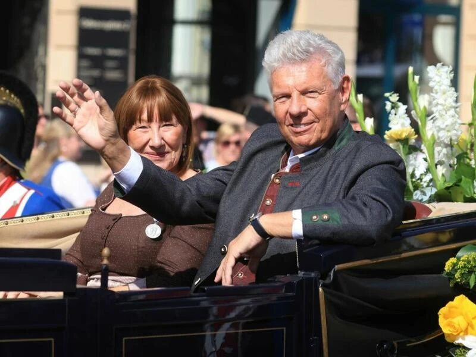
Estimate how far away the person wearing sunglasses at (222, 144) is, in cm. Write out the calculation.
Edges: (227, 123), (209, 171)
Real size ≈ 39.6 cm
Size in pixels = √((227 - 209)² + (171 - 123)²) = 51 px
Focal length ≈ 1820 px
Distance = focal length × real size / size in pixels = 1820 × 39.6 / 51 = 1413.2 cm
